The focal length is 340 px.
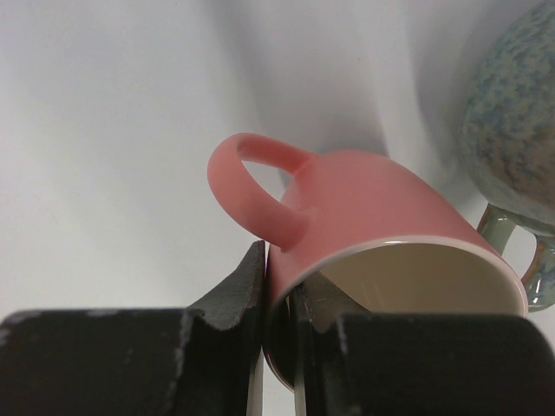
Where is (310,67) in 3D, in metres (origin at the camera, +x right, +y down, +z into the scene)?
(0.015, -0.071, 0.169)

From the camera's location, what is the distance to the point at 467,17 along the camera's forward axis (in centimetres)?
15.6

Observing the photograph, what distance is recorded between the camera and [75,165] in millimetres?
199

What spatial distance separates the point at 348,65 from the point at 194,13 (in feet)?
0.257

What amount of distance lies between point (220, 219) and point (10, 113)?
13.0cm

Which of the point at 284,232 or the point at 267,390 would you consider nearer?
the point at 284,232

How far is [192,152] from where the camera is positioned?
19.1 centimetres

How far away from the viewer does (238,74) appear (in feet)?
0.565

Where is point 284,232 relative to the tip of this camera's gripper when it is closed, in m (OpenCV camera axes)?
(0.002, -0.010, -0.042)

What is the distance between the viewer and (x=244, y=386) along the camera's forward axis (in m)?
0.067

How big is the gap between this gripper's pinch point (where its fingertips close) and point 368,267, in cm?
4.9

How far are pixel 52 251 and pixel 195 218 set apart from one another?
0.106 meters

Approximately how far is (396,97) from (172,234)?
0.506ft

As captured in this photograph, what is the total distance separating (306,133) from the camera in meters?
0.184

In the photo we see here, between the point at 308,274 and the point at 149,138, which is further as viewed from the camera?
the point at 149,138

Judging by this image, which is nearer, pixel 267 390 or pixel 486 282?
pixel 486 282

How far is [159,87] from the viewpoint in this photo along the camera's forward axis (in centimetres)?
17.7

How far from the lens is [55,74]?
0.580 ft

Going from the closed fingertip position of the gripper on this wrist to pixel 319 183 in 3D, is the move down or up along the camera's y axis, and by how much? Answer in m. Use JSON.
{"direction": "up", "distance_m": 0.027}

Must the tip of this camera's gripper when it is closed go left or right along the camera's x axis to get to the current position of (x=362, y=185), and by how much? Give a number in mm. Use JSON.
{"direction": "right", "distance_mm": 30}

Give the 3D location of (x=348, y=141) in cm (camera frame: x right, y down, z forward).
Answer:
(3.6, -3.7, 18.4)

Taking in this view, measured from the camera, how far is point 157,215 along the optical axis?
0.691 ft

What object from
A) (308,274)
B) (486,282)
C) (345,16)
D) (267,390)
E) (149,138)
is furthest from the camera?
(267,390)

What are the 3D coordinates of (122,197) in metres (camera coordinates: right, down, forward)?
(-0.097, -0.008, 0.206)

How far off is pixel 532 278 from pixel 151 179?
0.198 m

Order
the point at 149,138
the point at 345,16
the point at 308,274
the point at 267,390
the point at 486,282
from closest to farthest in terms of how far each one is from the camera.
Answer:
the point at 308,274 → the point at 486,282 → the point at 345,16 → the point at 149,138 → the point at 267,390
